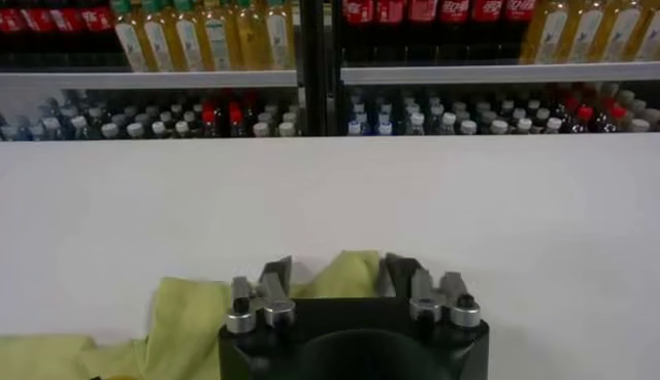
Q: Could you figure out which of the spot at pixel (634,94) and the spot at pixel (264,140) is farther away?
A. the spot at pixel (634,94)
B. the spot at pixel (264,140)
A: A
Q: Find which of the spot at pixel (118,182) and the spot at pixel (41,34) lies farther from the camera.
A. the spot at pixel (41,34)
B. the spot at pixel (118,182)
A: A
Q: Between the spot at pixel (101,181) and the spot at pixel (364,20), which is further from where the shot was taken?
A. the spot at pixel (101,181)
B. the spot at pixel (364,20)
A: B
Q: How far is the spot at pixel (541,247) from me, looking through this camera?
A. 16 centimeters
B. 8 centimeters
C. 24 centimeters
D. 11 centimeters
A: C
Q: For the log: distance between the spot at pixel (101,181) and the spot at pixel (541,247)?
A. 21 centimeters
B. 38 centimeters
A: B
